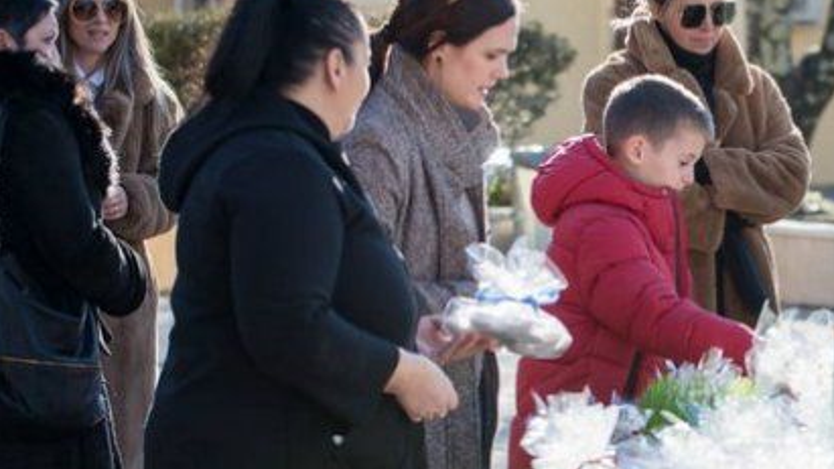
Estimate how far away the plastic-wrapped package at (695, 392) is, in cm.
408.2
